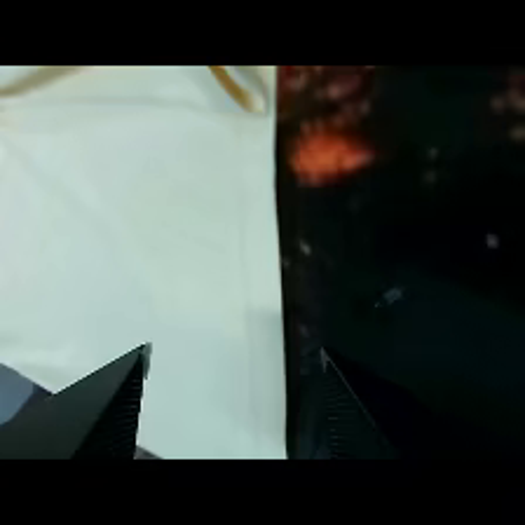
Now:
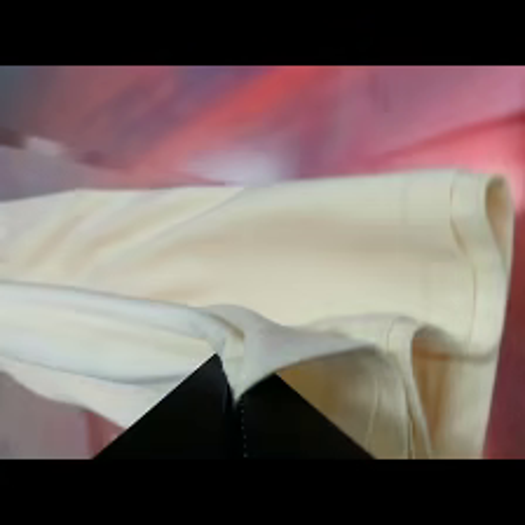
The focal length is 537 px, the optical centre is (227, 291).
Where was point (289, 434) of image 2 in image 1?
on the gripper
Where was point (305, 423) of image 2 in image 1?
on the gripper
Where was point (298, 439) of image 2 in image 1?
on the gripper
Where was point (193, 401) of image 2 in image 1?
on the gripper
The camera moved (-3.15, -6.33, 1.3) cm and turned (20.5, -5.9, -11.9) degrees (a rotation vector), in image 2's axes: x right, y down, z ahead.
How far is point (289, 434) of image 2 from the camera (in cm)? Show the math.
In image 1: it moves with the camera, so can't triangulate
Depth by eye ≈ 13.0 cm
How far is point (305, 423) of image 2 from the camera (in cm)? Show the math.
In image 1: it moves with the camera, so can't triangulate
Depth by eye ≈ 13.6 cm
